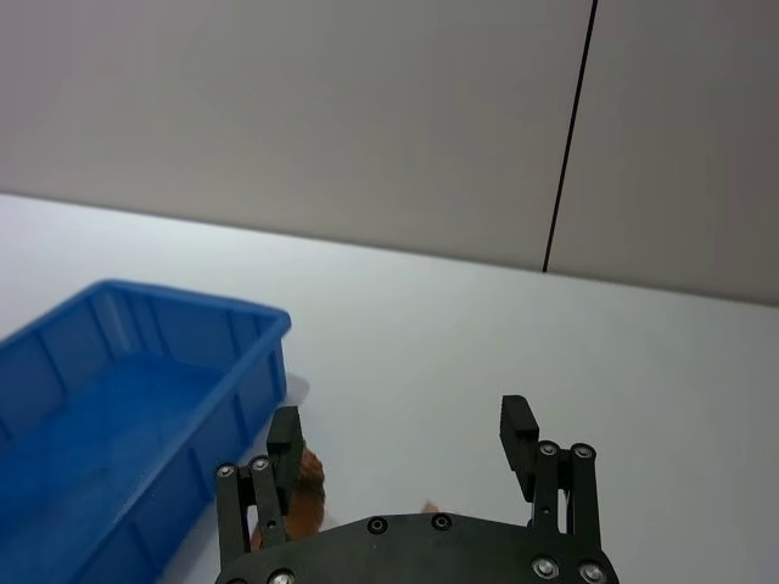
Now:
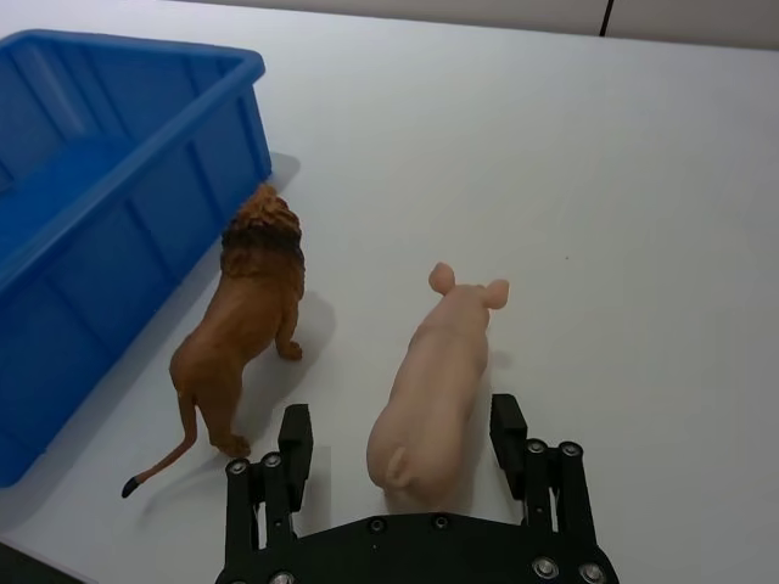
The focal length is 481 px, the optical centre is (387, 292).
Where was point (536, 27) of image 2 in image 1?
[493, 261]
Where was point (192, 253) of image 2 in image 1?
hidden
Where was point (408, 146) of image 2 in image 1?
[395, 372]
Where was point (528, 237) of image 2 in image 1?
[492, 461]
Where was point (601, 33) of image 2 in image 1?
[544, 269]
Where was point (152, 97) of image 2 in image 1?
[195, 333]
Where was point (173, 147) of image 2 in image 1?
[225, 400]
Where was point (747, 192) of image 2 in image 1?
[657, 421]
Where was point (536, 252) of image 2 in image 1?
[498, 474]
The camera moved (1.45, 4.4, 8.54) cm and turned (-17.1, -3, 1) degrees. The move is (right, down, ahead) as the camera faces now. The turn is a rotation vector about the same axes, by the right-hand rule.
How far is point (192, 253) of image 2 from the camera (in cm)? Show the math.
In image 1: hidden, so can't triangulate
Depth ≈ 25.5 cm
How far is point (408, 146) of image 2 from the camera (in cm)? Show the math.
In image 1: (395, 372)
Lens distortion: small
With the camera's turn undone = (395, 372) rotated by (17.1, 3, -1) degrees = (420, 227)
Parallax in y = 227 - 146 = 81 px
Pixels from centre = 227 - 292 = -65 px
Depth = (focal length · move down - pixels from centre · move ahead) / parallax = (481 · 4.4 - (-65) · 8.54) / 81 = (2116.4 - (-555.1)) / 81 = 2671.5 / 81 = 33.0 cm
